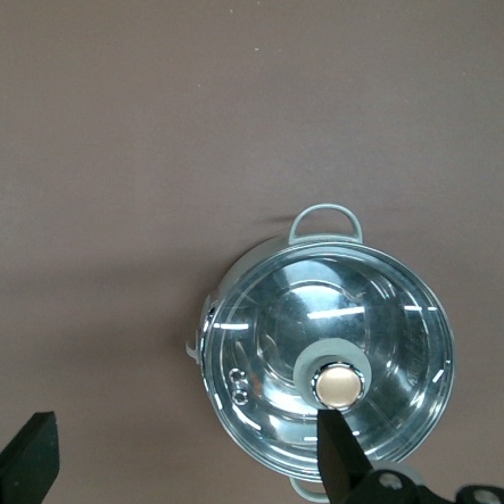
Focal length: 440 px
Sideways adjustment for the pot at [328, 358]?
0.110 metres to the right
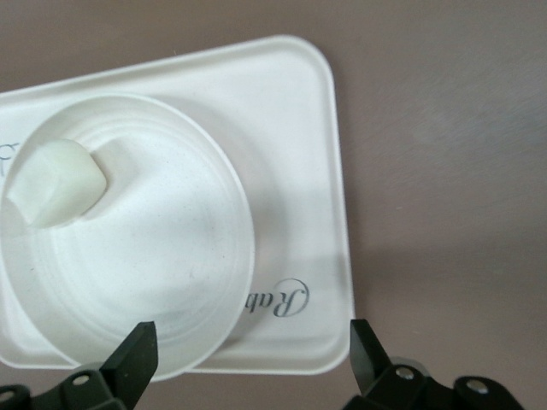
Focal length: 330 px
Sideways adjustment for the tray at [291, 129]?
0.022 metres to the right
